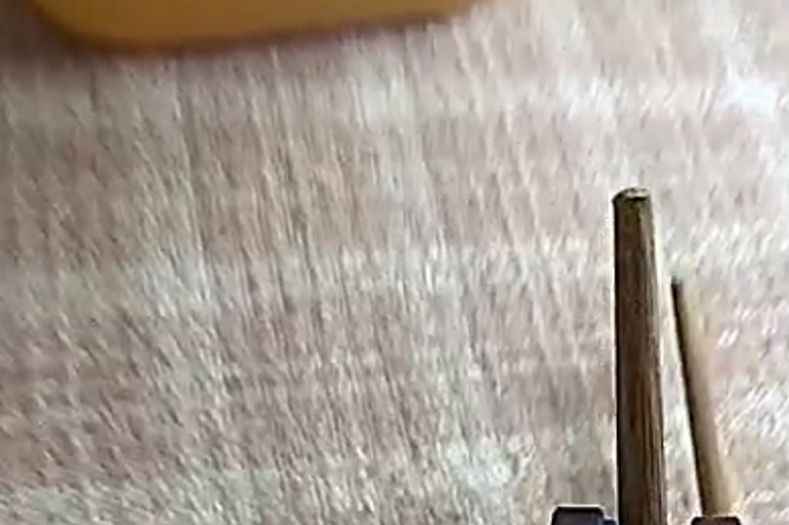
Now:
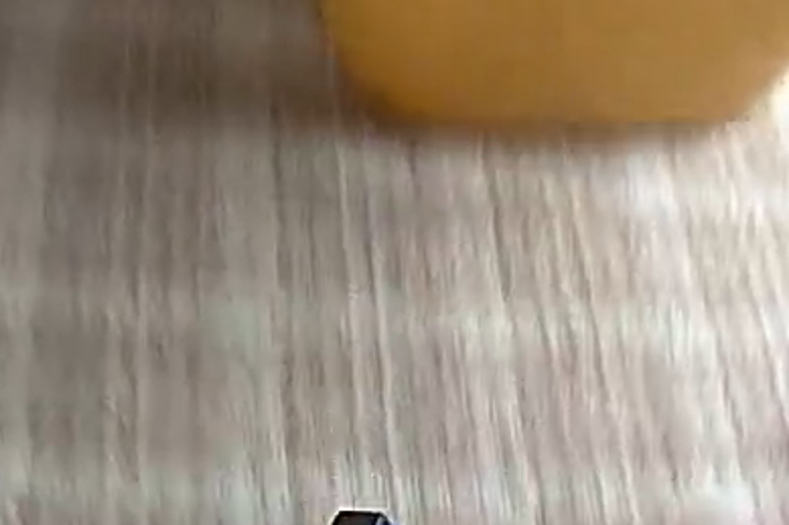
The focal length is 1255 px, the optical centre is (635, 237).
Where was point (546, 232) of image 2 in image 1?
[253, 163]
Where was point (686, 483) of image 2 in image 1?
[430, 458]
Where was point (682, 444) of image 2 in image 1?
[423, 410]
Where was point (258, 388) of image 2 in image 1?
out of view
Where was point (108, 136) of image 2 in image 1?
out of view
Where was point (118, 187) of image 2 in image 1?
out of view
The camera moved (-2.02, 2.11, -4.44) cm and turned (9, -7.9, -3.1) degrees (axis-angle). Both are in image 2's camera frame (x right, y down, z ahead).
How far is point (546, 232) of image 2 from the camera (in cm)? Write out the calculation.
In image 1: (253, 163)
Lens distortion: too large to triangulate
Depth ~ 28.4 cm
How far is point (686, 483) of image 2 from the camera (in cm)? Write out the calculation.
In image 1: (430, 458)
Lens distortion: small
Without the rotation = (430, 458) rotated by (-9, 7.9, 3.1) degrees = (583, 657)
Parallax in y = 657 - 483 = 174 px
Pixels from centre = 657 - 237 = 420 px
Depth = (focal length * move down - pixels from centre * move ahead) / parallax = (1255 * 2.11 - 420 * (-4.44)) / 174 = (2648.05 - (-1864.8)) / 174 = 4512.85 / 174 = 25.9 cm
